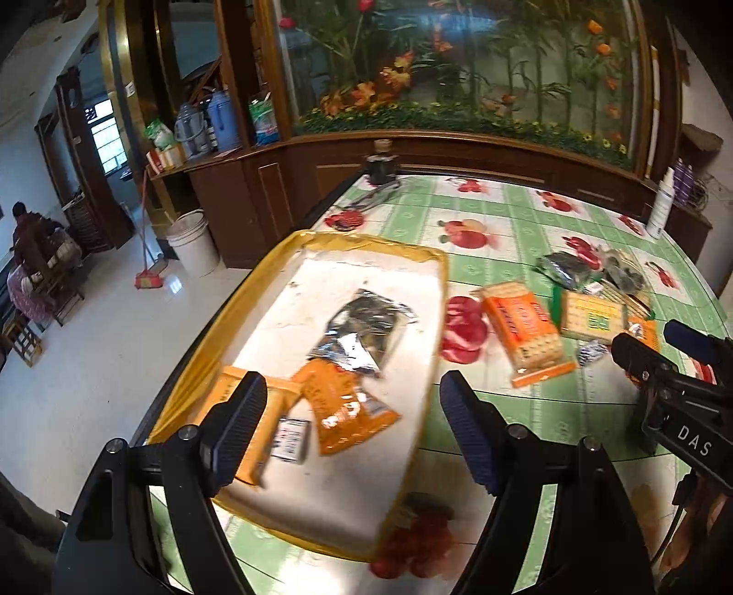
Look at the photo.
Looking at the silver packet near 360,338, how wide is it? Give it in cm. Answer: approx. 5.9cm
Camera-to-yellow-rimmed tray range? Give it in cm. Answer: approx. 15.9cm
